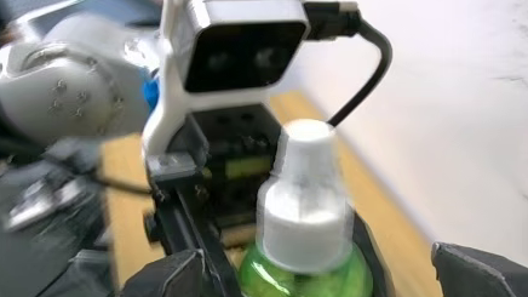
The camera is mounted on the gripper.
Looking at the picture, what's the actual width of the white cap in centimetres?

~2.5 centimeters

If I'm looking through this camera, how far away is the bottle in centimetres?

~14.1 centimeters

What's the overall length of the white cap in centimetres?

~4.4 centimeters

